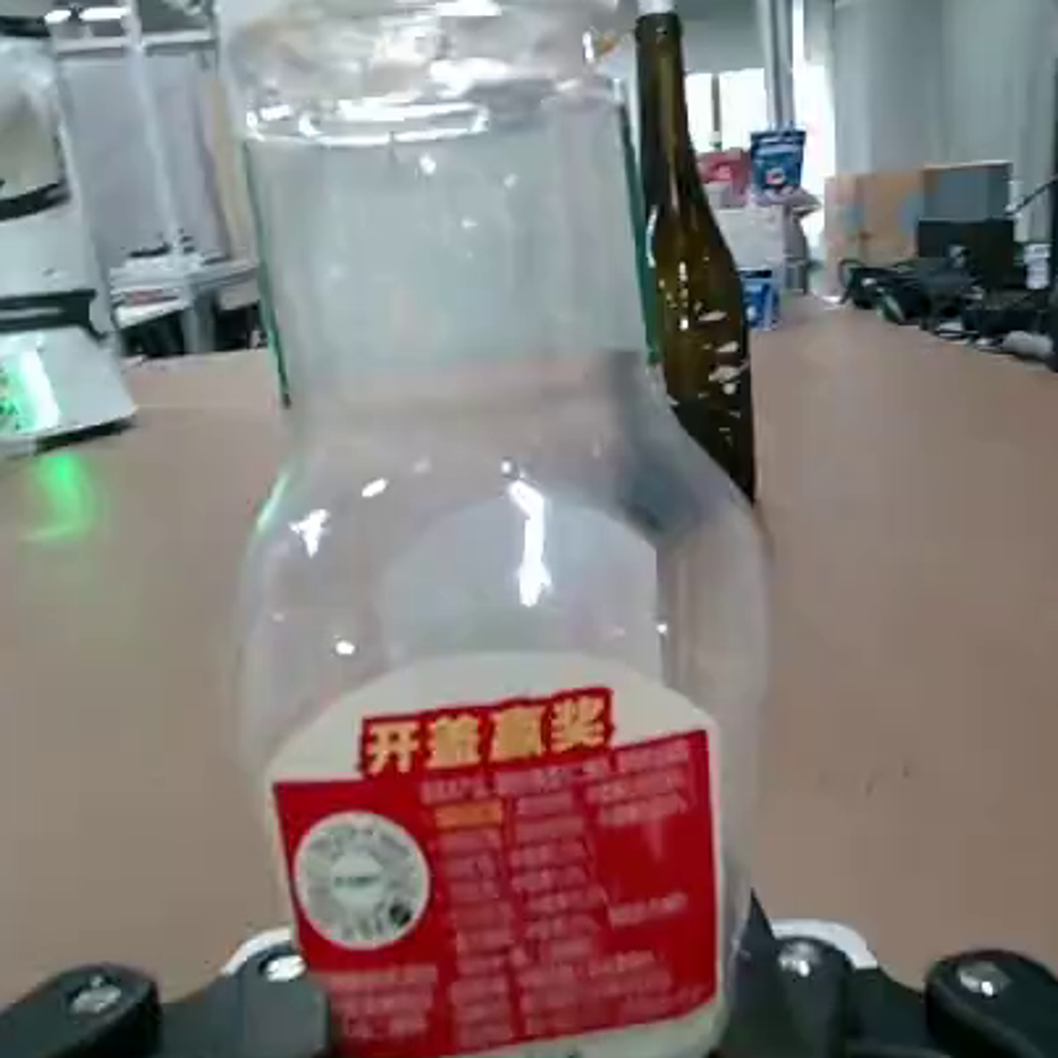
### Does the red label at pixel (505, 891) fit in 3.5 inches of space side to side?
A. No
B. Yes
B

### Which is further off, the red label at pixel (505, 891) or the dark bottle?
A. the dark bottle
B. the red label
A

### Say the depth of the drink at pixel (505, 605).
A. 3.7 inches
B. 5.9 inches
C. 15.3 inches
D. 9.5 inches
A

